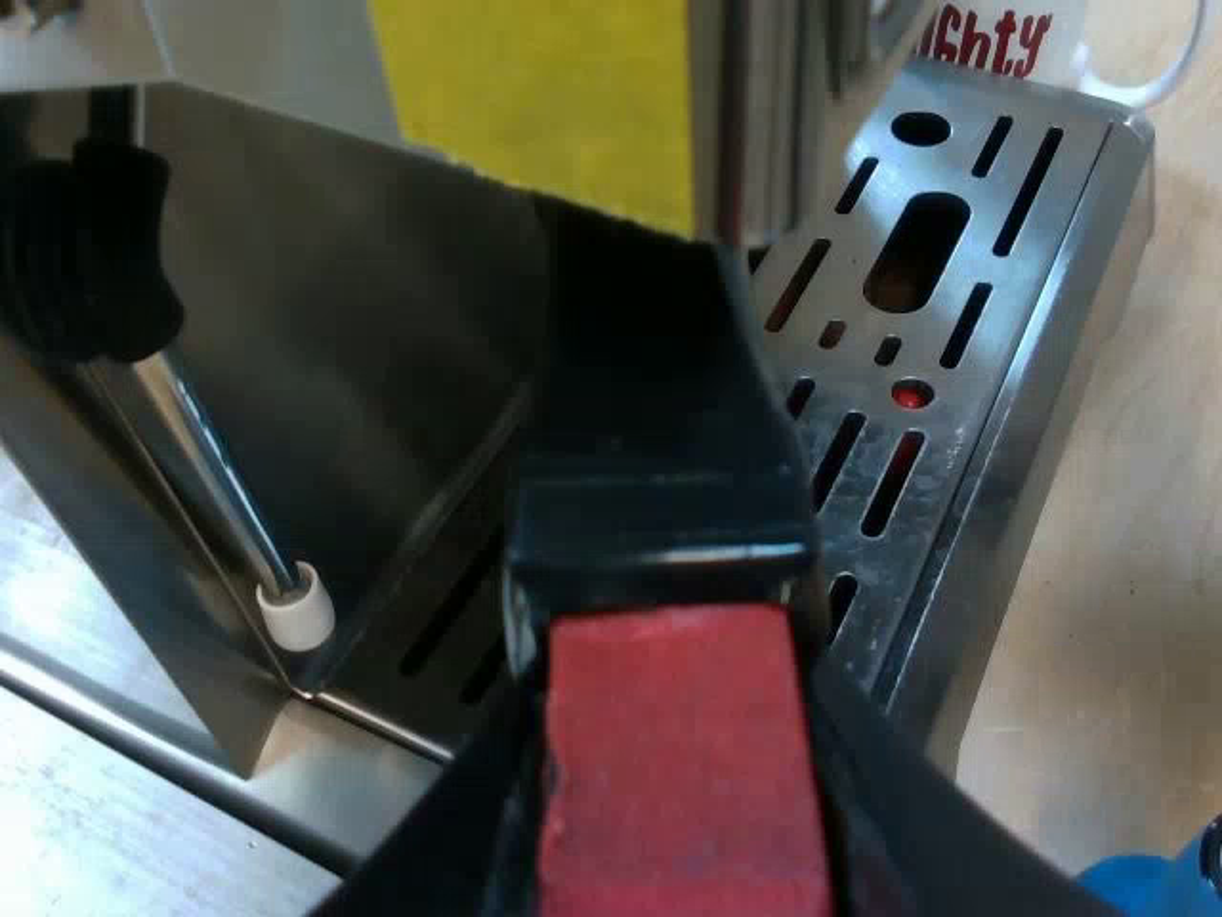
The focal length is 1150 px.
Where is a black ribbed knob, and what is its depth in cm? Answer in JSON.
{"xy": [86, 249], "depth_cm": 15.0}
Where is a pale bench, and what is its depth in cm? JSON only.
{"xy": [1108, 612], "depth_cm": 32.0}
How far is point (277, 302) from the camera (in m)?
0.204
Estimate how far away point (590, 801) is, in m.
0.082
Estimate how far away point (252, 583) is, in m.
0.220
